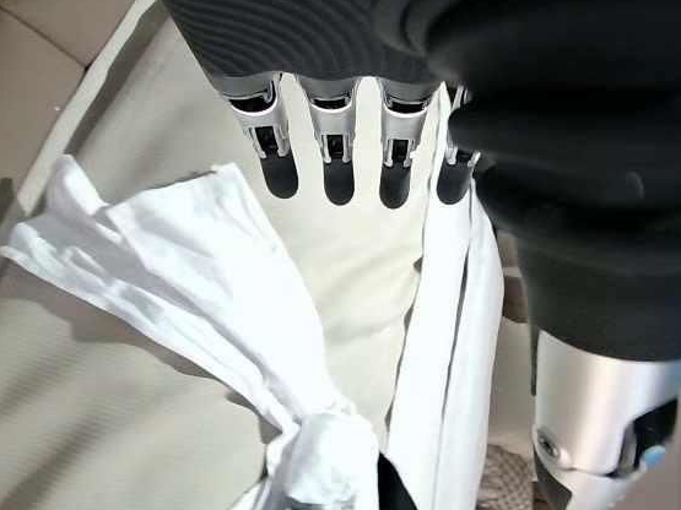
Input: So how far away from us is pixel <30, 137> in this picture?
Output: Around 35.5 centimetres.
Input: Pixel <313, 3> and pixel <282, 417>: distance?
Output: 34.9 centimetres
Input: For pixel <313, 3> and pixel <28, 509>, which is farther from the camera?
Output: Pixel <28, 509> sits farther back.
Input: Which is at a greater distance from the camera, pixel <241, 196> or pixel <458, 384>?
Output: pixel <458, 384>
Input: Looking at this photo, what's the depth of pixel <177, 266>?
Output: I'd say 31.1 centimetres.
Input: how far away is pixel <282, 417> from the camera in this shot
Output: It's about 35.3 centimetres away.
